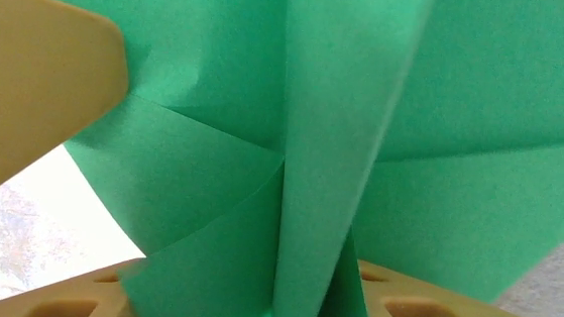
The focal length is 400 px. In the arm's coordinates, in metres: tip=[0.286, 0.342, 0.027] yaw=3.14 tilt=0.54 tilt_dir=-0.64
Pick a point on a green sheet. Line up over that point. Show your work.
Green sheet: pixel (275, 13)
Where the gripper would land: (241, 275)
Offset right in the picture ~ 0.005 m
Offset up in the picture ~ 0.060 m
Picture right, in the arm's axes = (cos(yaw), sin(yaw)) = (cos(3.14), sin(3.14)) = (-1.000, 0.002)
Picture up, in the arm's axes = (-sin(yaw), cos(yaw)) = (-0.002, -1.000)
Move = offset right * picture right + offset up * picture up = 0.005 * (-1.000, 0.002) + 0.060 * (-0.002, -1.000) = (-0.005, -0.060) m
New position = tip + move = (0.286, 0.342) + (-0.005, -0.060) = (0.281, 0.282) m
Length of the move = sqrt((-0.005)**2 + (-0.060)**2) = 0.060 m
Lined up before the move (within 0.02 m)? 0.060 >= 0.02, so no
